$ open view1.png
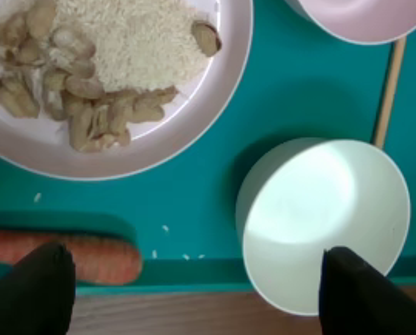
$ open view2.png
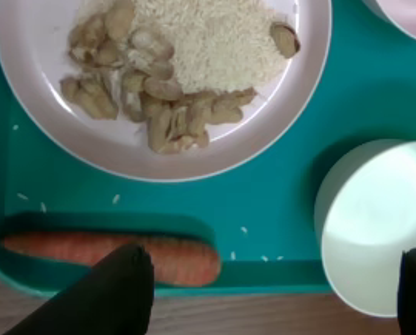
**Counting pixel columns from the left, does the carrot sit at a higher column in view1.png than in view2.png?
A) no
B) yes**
A) no

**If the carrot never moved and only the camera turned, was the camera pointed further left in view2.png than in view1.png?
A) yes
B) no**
A) yes

